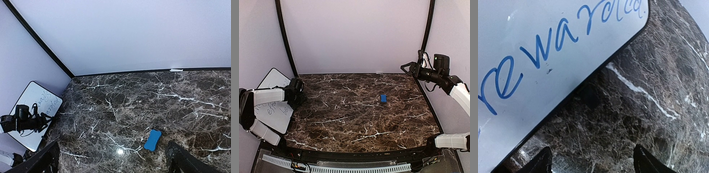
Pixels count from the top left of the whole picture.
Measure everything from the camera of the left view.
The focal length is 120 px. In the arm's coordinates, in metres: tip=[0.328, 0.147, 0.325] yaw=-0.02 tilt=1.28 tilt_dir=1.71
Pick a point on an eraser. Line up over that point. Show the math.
Eraser: pixel (153, 140)
Where the gripper would land: (162, 171)
Offset right in the image ≈ -0.009 m
Offset up in the image ≈ 0.106 m
Image right, in the arm's axes = (cos(yaw), sin(yaw)) = (cos(-0.02), sin(-0.02)) = (1.000, -0.020)
Image up, in the arm's axes = (-sin(yaw), cos(yaw)) = (0.020, 1.000)
Move = offset right × image right + offset up × image up = -0.009 × (1.000, -0.020) + 0.106 × (0.020, 1.000) = (-0.007, 0.106) m
New position = tip + move = (0.328, 0.147) + (-0.007, 0.106) = (0.321, 0.253) m
Length of the move = √((-0.007)² + 0.106²) = 0.106 m
Lined up before the move (within 0.02 m)? 0.106 ≥ 0.02, so no
